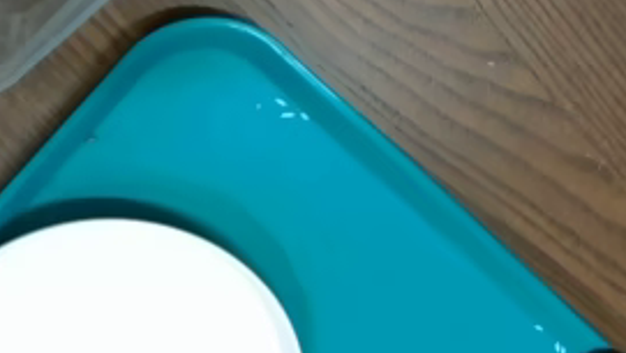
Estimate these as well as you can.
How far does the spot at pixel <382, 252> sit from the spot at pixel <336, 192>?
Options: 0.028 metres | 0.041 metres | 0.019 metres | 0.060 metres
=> 0.041 metres
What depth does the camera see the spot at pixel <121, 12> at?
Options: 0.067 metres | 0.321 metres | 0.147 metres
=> 0.321 metres
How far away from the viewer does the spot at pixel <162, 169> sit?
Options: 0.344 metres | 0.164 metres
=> 0.344 metres
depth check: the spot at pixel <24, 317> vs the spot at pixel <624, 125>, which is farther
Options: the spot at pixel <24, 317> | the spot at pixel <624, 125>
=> the spot at pixel <624, 125>
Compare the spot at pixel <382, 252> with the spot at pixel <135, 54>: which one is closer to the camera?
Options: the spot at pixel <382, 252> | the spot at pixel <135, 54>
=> the spot at pixel <135, 54>
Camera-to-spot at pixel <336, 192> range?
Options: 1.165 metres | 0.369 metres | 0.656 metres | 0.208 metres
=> 0.369 metres
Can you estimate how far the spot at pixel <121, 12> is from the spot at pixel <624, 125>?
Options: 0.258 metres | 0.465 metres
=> 0.258 metres
